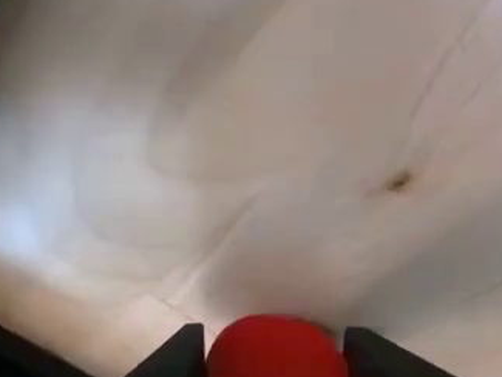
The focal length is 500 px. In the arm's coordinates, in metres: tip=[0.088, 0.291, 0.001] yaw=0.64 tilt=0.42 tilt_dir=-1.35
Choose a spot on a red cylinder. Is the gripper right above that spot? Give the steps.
Red cylinder: at (278, 373)
Going straight down, the gripper lands at: (262, 350)
Gap right in the image ≈ 0.004 m
Gap up in the image ≈ 0.006 m, ignoring height (the point only appears below the landing spot because of the viewpoint)
Image right, in the arm's axes = (cos(yaw), sin(yaw)) = (cos(0.64), sin(0.64)) = (0.802, 0.597)
Image up, in the arm's axes = (-sin(yaw), cos(yaw)) = (-0.597, 0.802)
Move = gap right × image right + gap up × image up = 0.004 × (0.802, 0.597) + 0.006 × (-0.597, 0.802) = (0.000, 0.007) m
New position = tip + move = (0.088, 0.291) + (0.000, 0.007) = (0.088, 0.298) m
Length of the move = √(0.000² + 0.007²) = 0.007 m
Lined up (within 0.02 m)? 0.007 < 0.02, so yes
